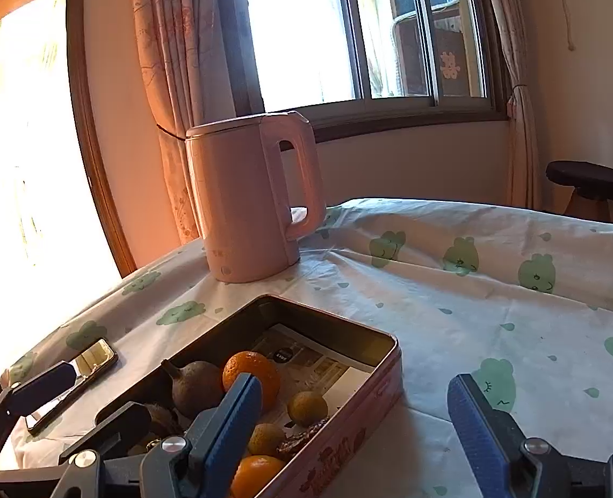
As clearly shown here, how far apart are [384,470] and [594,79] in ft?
8.412

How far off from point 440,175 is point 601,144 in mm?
1314

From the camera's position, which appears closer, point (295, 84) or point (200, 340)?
point (200, 340)

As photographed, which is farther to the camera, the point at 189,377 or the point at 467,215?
the point at 467,215

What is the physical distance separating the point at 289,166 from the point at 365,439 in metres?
1.141

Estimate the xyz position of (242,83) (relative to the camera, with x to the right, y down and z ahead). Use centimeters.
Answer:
(-24.2, -59.1, 105.9)

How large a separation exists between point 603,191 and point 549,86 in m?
0.963

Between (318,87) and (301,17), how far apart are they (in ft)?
1.133

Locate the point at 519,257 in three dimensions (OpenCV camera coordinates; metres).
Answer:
(0.230, 0.003, 0.305)

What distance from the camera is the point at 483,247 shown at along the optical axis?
1.099 ft

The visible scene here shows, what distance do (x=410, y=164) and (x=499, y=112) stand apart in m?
0.976

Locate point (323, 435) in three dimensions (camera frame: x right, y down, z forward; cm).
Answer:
(0.7, 9.8, 15.5)

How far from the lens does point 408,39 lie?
1.474 metres

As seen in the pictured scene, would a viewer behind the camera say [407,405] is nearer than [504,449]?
No

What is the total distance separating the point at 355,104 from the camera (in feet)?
4.483

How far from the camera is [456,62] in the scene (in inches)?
65.92

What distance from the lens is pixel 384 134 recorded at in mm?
1404

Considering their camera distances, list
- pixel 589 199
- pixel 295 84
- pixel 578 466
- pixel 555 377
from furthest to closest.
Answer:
pixel 589 199
pixel 295 84
pixel 555 377
pixel 578 466

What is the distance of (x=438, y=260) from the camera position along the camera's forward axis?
14.31 inches

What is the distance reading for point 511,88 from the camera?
1.722 m

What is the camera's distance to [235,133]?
37.9 cm

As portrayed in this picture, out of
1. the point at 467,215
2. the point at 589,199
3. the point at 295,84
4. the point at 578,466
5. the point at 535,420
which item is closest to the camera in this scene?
the point at 578,466

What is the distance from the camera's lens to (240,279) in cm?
44.0
